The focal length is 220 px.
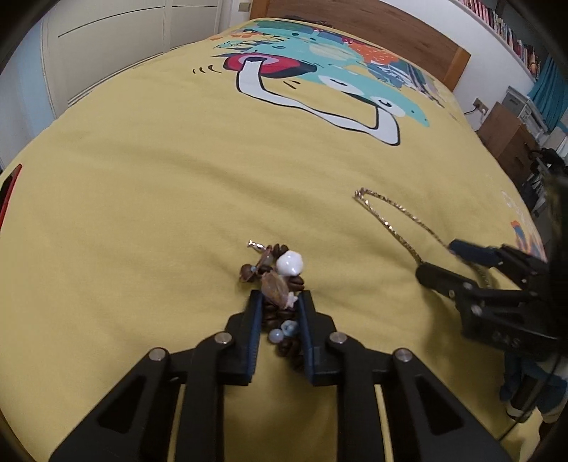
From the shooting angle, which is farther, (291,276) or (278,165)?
(278,165)

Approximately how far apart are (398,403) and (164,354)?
8.3 centimetres

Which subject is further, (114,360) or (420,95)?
(420,95)

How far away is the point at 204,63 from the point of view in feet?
1.027

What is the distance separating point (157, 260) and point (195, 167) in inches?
3.04

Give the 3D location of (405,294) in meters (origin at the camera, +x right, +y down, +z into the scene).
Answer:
(0.084, 0.037, 0.126)

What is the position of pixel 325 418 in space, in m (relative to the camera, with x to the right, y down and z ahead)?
(0.024, 0.094, 0.084)

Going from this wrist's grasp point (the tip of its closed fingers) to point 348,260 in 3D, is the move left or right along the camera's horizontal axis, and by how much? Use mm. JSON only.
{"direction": "right", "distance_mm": 42}

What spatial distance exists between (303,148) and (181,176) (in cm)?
10.6

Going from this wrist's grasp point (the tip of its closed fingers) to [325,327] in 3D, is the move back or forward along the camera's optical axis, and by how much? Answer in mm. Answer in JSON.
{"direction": "back", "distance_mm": 45}

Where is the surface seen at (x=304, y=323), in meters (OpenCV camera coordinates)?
(0.010, 0.037, 0.089)

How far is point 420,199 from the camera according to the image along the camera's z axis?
176 mm

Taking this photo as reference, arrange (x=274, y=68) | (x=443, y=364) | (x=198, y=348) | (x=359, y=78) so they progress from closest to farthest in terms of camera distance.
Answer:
1. (x=198, y=348)
2. (x=443, y=364)
3. (x=274, y=68)
4. (x=359, y=78)

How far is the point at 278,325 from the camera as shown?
10.5cm

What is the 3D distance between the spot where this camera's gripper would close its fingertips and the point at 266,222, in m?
0.046

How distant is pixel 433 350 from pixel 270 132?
0.746 ft

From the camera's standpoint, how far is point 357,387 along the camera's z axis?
0.051 metres

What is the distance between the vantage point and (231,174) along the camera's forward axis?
0.151m

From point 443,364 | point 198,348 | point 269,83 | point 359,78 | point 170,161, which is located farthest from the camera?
point 359,78

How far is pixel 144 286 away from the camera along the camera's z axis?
10.2 centimetres

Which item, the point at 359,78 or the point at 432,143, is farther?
the point at 359,78

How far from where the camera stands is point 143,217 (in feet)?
0.404

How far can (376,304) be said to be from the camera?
12.1 cm

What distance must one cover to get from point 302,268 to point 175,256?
74 mm

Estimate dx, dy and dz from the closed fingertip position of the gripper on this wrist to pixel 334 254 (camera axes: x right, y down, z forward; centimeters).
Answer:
(3.3, -2.5, 0.1)

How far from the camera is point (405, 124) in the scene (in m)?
0.268

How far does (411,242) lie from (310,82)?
0.958 feet
